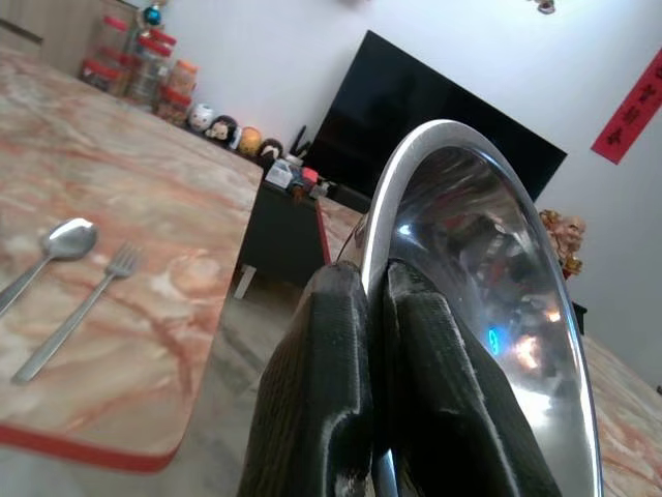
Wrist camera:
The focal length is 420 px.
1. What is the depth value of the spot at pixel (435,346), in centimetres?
6.5
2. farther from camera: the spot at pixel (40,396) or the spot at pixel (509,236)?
spot at pixel (40,396)
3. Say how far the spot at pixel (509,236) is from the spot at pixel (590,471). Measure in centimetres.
11.0
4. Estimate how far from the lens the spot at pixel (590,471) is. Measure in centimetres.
18.6
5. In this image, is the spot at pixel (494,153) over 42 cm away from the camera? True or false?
False
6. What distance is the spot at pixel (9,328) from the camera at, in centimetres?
27.9
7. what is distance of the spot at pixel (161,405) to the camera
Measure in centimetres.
28.5
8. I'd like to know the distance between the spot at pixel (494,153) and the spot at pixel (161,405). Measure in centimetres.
25.9
